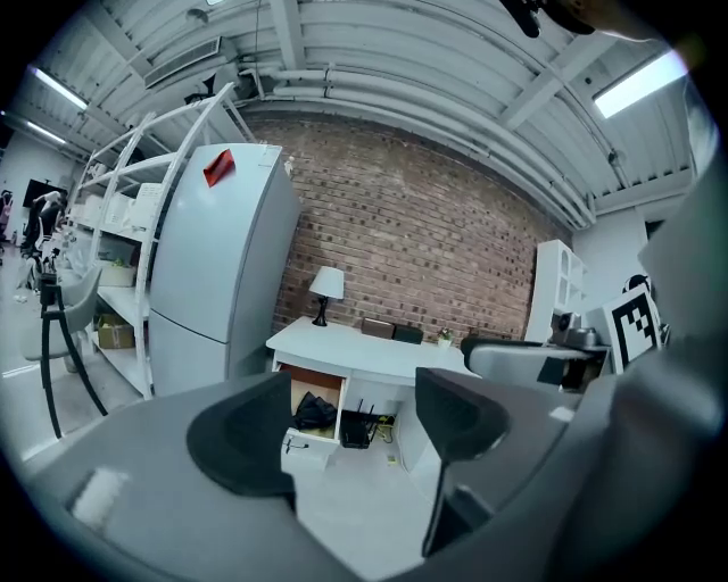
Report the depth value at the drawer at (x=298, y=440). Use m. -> Around 0.43m
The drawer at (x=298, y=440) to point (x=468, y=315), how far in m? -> Around 1.45m
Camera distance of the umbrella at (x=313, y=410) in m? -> Around 0.56m
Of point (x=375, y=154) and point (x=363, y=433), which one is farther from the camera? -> Point (x=375, y=154)
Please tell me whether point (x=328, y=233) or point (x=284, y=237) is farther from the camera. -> Point (x=328, y=233)
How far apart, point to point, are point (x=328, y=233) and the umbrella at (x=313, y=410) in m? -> Around 1.09m
